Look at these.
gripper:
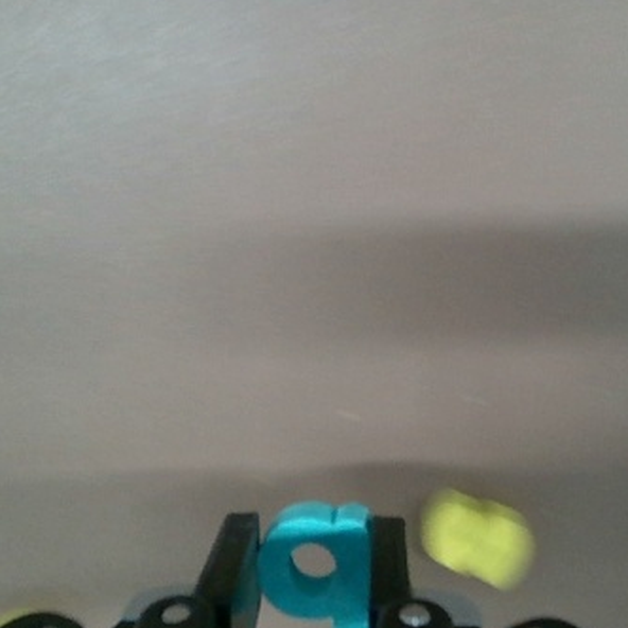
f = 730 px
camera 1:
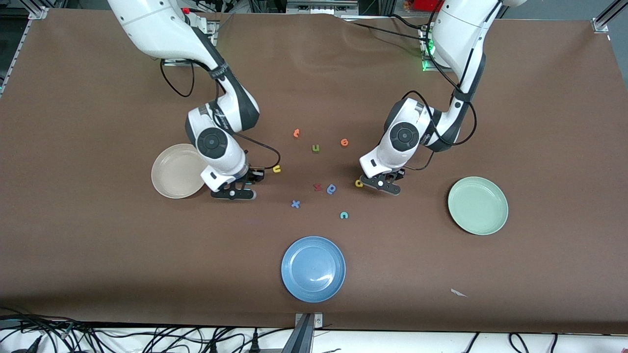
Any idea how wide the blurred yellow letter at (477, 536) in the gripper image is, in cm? 2 cm
